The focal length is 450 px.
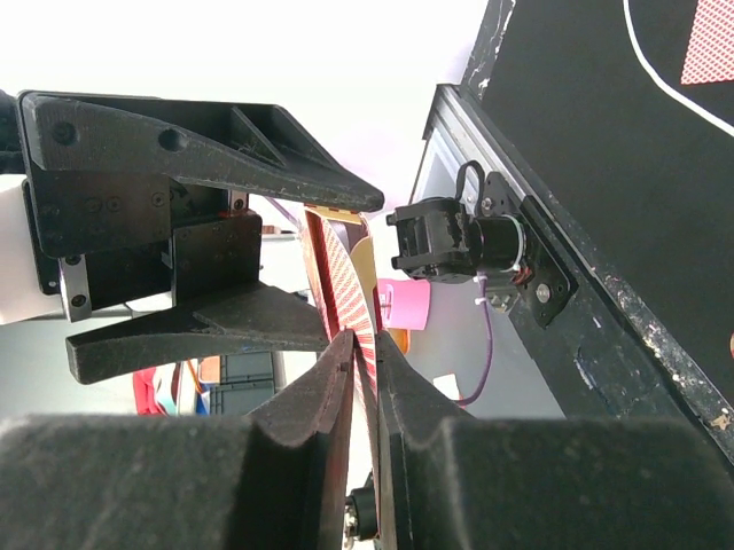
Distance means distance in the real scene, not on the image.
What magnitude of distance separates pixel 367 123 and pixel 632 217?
45.6cm

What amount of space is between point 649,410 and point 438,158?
0.484 meters

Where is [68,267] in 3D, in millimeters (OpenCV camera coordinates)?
(-122, -5, 182)

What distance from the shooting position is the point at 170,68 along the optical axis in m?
0.581

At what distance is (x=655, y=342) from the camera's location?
0.352 meters

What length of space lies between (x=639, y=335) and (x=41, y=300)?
0.405 meters

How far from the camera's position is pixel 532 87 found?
0.480 meters

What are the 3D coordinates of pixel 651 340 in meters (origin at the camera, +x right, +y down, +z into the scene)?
(0.227, 0.049, 0.355)

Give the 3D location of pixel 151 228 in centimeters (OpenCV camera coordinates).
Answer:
(-9.4, -2.2, 19.5)

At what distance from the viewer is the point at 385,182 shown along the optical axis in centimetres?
81.4

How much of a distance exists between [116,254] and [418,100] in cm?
60.0

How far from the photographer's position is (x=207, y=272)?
0.226 meters

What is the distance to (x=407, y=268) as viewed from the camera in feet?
1.494

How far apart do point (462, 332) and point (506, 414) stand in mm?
142

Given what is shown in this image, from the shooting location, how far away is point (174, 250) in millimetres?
208

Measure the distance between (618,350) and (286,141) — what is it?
1.108 feet

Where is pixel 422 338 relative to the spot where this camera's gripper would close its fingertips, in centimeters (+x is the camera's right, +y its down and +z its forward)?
(10.2, 8.8, 67.4)

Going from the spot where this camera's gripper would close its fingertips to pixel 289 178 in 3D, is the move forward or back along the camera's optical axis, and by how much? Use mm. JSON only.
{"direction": "forward", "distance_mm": 19}

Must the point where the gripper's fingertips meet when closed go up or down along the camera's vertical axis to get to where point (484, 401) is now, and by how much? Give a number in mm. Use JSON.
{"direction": "down", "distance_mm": 147}

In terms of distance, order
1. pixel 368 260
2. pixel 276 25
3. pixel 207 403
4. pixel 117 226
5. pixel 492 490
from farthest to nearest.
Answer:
pixel 207 403 → pixel 276 25 → pixel 117 226 → pixel 368 260 → pixel 492 490

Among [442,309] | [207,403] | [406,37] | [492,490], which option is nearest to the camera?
[492,490]

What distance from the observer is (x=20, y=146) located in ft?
0.666

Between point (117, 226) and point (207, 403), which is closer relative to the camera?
point (117, 226)

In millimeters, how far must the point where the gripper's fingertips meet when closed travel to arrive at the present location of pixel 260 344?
72

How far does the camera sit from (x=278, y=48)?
0.592 metres

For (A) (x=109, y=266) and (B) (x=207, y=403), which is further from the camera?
(B) (x=207, y=403)

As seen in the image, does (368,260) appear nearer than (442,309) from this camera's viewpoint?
Yes
